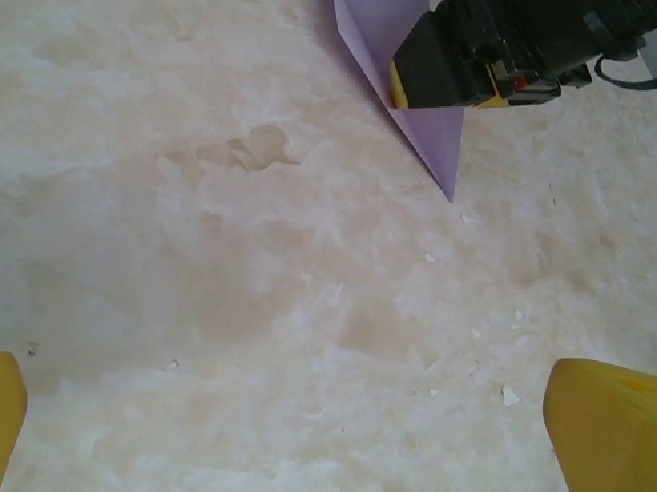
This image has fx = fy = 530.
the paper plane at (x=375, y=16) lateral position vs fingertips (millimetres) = 68 to the right
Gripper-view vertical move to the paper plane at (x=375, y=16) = up
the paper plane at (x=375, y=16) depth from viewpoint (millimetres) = 389
